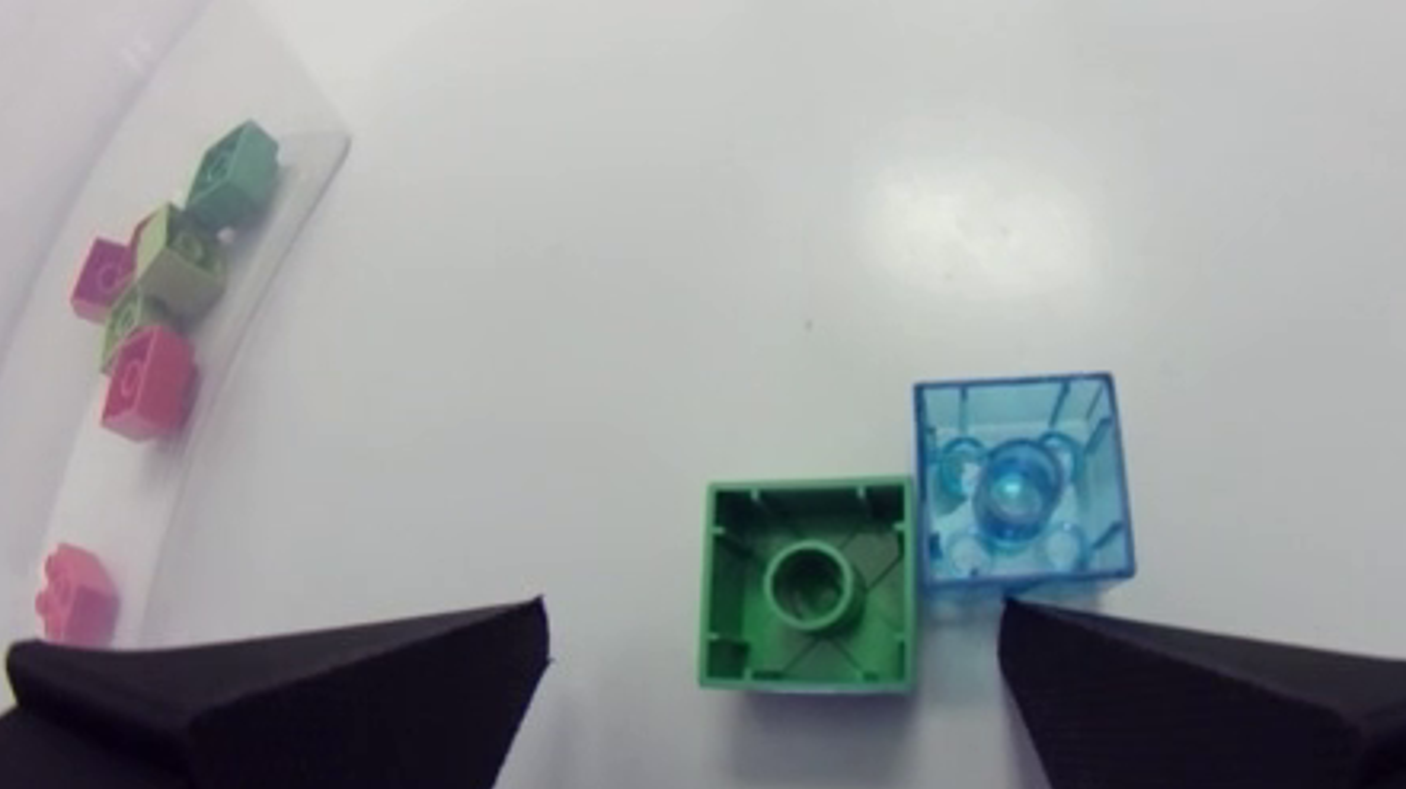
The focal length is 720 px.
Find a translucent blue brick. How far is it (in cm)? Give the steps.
Pixel: (1017, 436)
Edge pixels: (1016, 377), (1028, 584)
Size in the image = √((1028 - 1016)² + (584 - 377)²) = 207 px
Real size ≈ 3.2 cm
Depth = focal length · real size / size in the image = 720 · 3.2 / 207 = 11.1 cm
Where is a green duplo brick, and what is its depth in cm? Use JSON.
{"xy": [806, 627], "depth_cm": 10.2}
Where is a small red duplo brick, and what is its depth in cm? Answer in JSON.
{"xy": [151, 378], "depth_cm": 16.1}
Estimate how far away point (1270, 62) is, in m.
0.14
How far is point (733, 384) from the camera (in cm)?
14.3
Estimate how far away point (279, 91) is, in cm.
17.5
